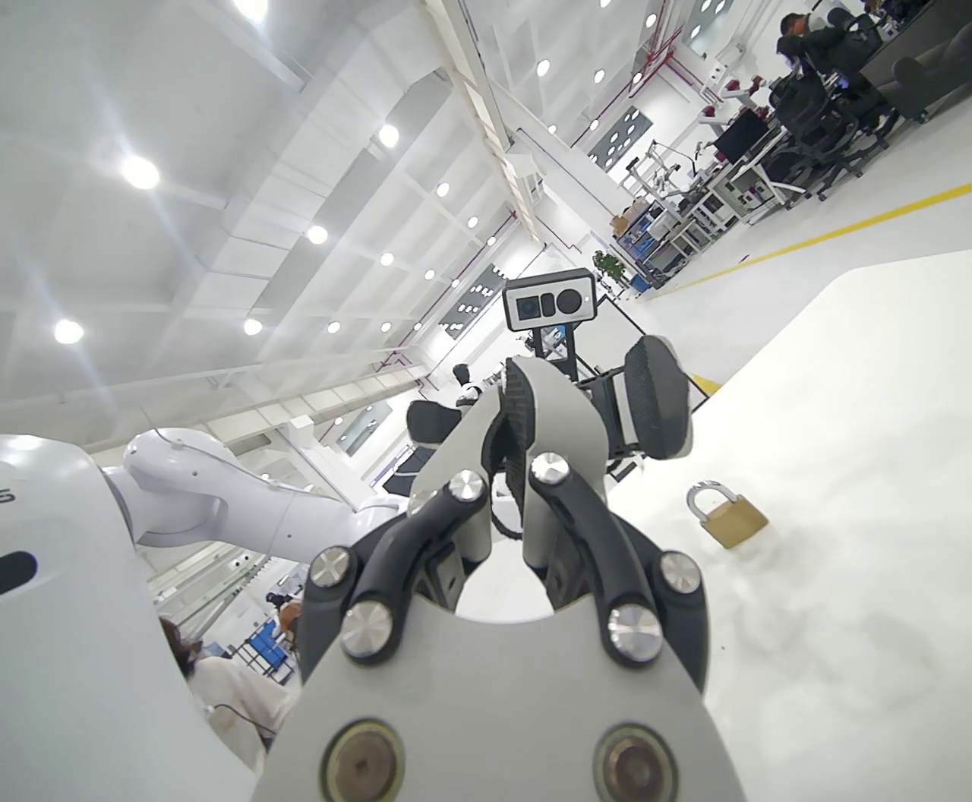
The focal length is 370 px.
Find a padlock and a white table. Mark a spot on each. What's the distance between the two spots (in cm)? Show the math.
Padlock: pixel (726, 516), depth ≈ 29.3 cm
White table: pixel (874, 426), depth ≈ 26.8 cm
Offset across the image ≈ 12.8 cm
Depth offset = 29.3 - 26.8 = 2.5 cm
Total distance = √(offset across the image² + depth offset²) = √(12.8² + 2.5²) = 13.0 cm
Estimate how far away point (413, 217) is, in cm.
543.0
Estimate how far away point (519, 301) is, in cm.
27.3
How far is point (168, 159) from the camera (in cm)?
260.4
